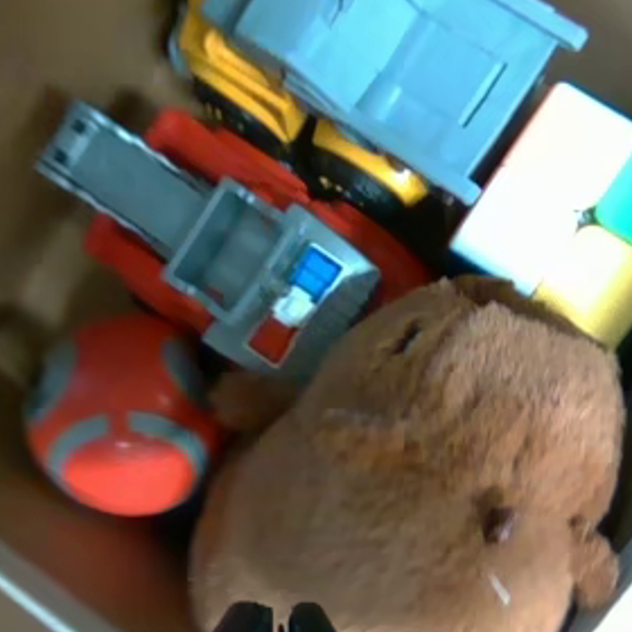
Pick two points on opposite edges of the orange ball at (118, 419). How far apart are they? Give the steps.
Actual size ≈ 5.4 cm
Opposite edges: (87, 329), (151, 514)
Size in the image = √((151 - 87)² + (514 - 329)²) = 196 px
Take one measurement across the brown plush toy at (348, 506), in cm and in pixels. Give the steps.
Actual size ≈ 8.7 cm
Opposite edges: (208, 502), (601, 515)
Size in the image = √((601 - 208)² + (515 - 502)²) = 393 px
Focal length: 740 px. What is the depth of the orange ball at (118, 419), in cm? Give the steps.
Distance = focal length × actual size / size in the image = 740 × 5.4 / 196 = 20.4 cm
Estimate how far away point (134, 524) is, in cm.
21.7
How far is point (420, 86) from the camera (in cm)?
17.2
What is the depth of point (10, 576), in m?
0.166
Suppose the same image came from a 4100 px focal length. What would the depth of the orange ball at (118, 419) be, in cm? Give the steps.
Distance = focal length × actual size / size in the image = 4100 × 5.4 / 196 = 113.0 cm
